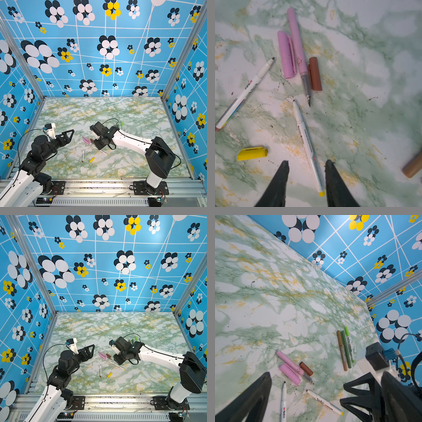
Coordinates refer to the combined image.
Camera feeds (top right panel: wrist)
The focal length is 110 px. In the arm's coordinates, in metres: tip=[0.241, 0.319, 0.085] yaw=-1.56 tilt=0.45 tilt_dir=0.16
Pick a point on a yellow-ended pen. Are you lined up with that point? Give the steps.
Yellow-ended pen: pixel (307, 143)
Where the gripper would land: (308, 138)
Error right in the picture ≈ 0.000 m
Error up in the picture ≈ -0.006 m
Picture right, in the arm's axes = (cos(yaw), sin(yaw)) = (cos(-1.56), sin(-1.56)) = (0.011, -1.000)
Picture up, in the arm's axes = (-sin(yaw), cos(yaw)) = (1.000, 0.011)
Move = error right · picture right + error up · picture up = 0.000 · (0.011, -1.000) + (-0.006) · (1.000, 0.011) = (-0.006, 0.000) m
Target = tip + move = (0.241, 0.319) + (-0.006, 0.000) = (0.235, 0.319) m
Length of the move = √((-0.006)² + 0.000²) = 0.006 m
Lined up (within 0.02 m)? 0.006 < 0.02, so yes
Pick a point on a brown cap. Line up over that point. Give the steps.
Brown cap: pixel (315, 73)
Where the gripper would land: (308, 138)
Error right in the picture ≈ 0.011 m
Error up in the picture ≈ 0.082 m
Picture right, in the arm's axes = (cos(yaw), sin(yaw)) = (cos(-1.56), sin(-1.56)) = (0.011, -1.000)
Picture up, in the arm's axes = (-sin(yaw), cos(yaw)) = (1.000, 0.011)
Move = error right · picture right + error up · picture up = 0.011 · (0.011, -1.000) + 0.082 · (1.000, 0.011) = (0.082, -0.010) m
Target = tip + move = (0.241, 0.319) + (0.082, -0.010) = (0.323, 0.309) m
Length of the move = √(0.082² + (-0.010)²) = 0.083 m
Lined up already (within 0.02 m)? 0.083 ≥ 0.02, so no
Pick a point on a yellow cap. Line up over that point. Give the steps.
Yellow cap: pixel (252, 153)
Where the gripper would land: (308, 138)
Error right in the picture ≈ -0.079 m
Error up in the picture ≈ -0.021 m
Picture right, in the arm's axes = (cos(yaw), sin(yaw)) = (cos(-1.56), sin(-1.56)) = (0.011, -1.000)
Picture up, in the arm's axes = (-sin(yaw), cos(yaw)) = (1.000, 0.011)
Move = error right · picture right + error up · picture up = -0.079 · (0.011, -1.000) + (-0.021) · (1.000, 0.011) = (-0.022, 0.079) m
Target = tip + move = (0.241, 0.319) + (-0.022, 0.079) = (0.219, 0.398) m
Length of the move = √((-0.022)² + 0.079²) = 0.082 m
Lined up already (within 0.02 m)? 0.082 ≥ 0.02, so no
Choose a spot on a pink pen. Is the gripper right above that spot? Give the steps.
Pink pen: pixel (297, 45)
Where the gripper would land: (308, 138)
Error right in the picture ≈ -0.014 m
Error up in the picture ≈ 0.117 m
Picture right, in the arm's axes = (cos(yaw), sin(yaw)) = (cos(-1.56), sin(-1.56)) = (0.011, -1.000)
Picture up, in the arm's axes = (-sin(yaw), cos(yaw)) = (1.000, 0.011)
Move = error right · picture right + error up · picture up = -0.014 · (0.011, -1.000) + 0.117 · (1.000, 0.011) = (0.117, 0.015) m
Target = tip + move = (0.241, 0.319) + (0.117, 0.015) = (0.358, 0.334) m
Length of the move = √(0.117² + 0.015²) = 0.118 m
Lined up (within 0.02 m)? 0.118 ≥ 0.02, so no
